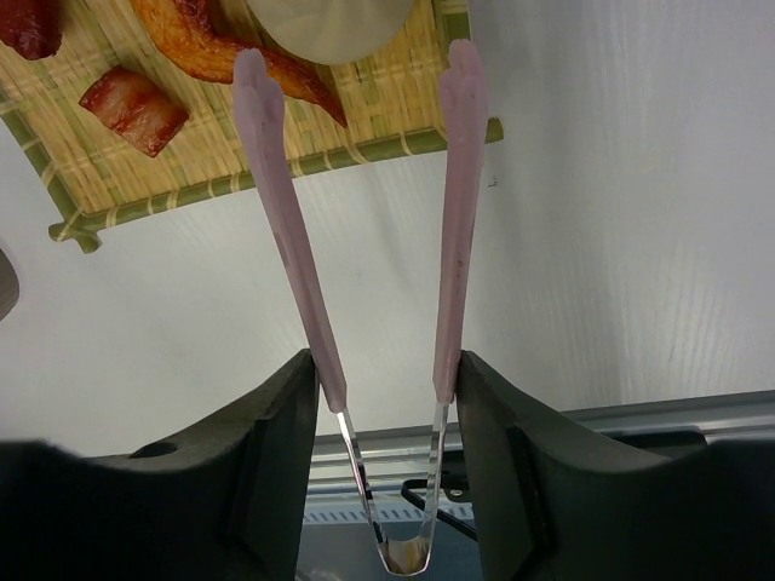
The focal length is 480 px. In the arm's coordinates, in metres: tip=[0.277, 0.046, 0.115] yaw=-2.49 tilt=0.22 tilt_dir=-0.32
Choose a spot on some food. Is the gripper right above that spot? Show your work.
Food: pixel (130, 105)
Spot straight below the gripper: (415, 195)
Error right in the image ~ -0.116 m
Error up in the image ~ 0.048 m
Image right, in the arm's axes = (cos(yaw), sin(yaw)) = (cos(-2.49), sin(-2.49)) = (-0.795, -0.606)
Image up, in the arm's axes = (-sin(yaw), cos(yaw)) = (0.606, -0.795)
Move = error right * image right + error up * image up = -0.116 * (-0.795, -0.606) + 0.048 * (0.606, -0.795) = (0.121, 0.032) m
Goal = tip + move = (0.277, 0.046) + (0.121, 0.032) = (0.398, 0.078) m
Length of the move = sqrt(0.121**2 + 0.032**2) = 0.125 m
Lined up (within 0.02 m)? 0.125 >= 0.02, so no
